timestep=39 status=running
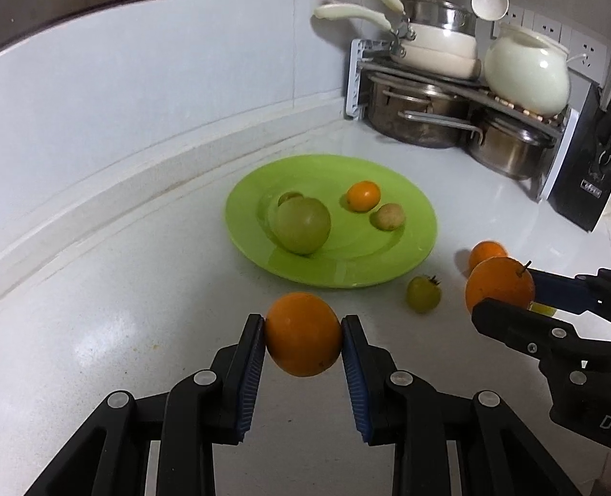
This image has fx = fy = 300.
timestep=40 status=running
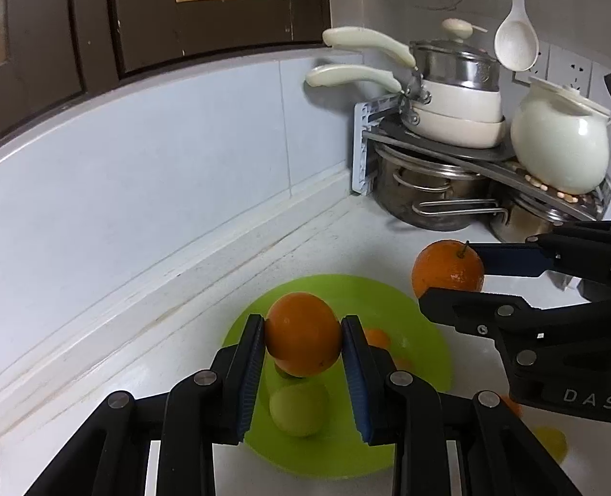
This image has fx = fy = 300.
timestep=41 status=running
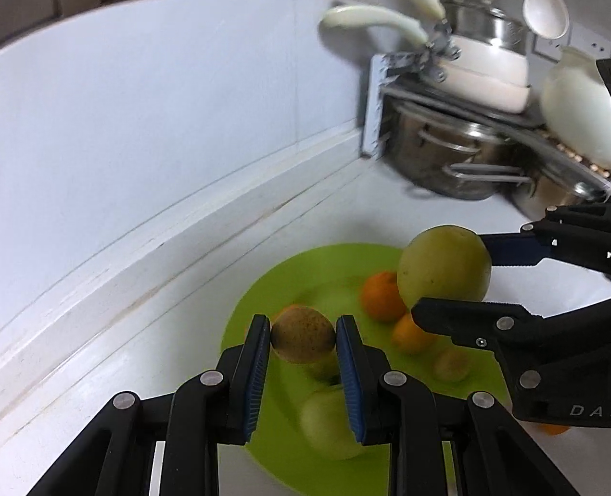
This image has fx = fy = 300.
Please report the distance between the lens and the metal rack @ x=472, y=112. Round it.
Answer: 0.29m.
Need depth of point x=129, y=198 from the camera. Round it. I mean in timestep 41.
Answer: 0.21m.
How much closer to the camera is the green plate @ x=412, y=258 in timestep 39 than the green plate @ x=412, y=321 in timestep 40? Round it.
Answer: 0.04m.
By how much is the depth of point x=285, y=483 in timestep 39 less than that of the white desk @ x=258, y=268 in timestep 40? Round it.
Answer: 0.25m.
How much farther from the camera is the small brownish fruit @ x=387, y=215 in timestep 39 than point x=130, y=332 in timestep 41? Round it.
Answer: 0.06m.
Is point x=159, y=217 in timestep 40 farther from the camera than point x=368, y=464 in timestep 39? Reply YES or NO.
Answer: YES.
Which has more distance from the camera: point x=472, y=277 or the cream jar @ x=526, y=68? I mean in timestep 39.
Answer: The cream jar @ x=526, y=68.
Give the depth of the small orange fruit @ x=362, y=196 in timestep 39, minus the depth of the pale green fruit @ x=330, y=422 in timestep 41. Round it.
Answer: 0.16m.
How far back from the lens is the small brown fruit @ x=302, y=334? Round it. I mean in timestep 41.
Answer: 0.11m.
